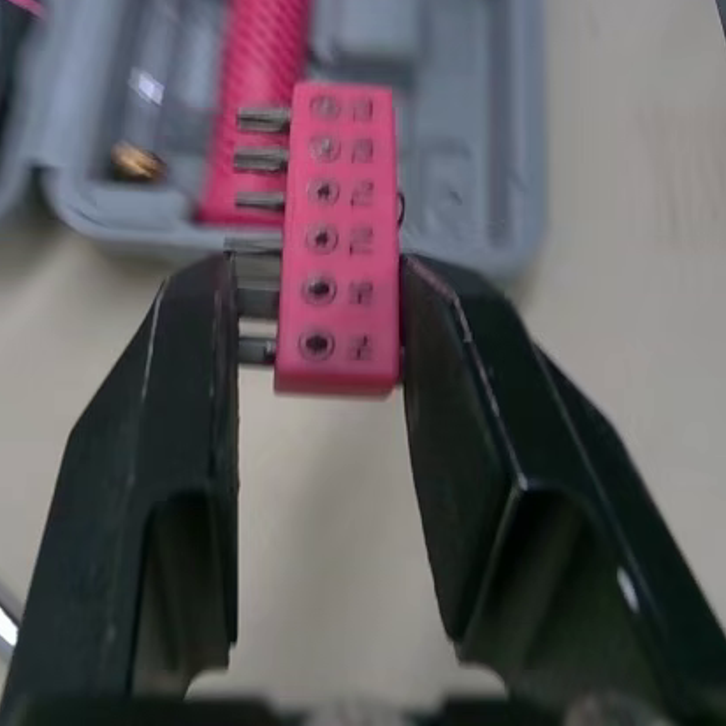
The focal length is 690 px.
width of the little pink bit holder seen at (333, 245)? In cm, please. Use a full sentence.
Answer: The little pink bit holder seen at (333, 245) is roughly 1.6 centimeters across.
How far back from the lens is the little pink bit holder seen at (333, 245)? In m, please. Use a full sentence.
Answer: The camera sees the little pink bit holder seen at (333, 245) at a depth of 0.094 meters.
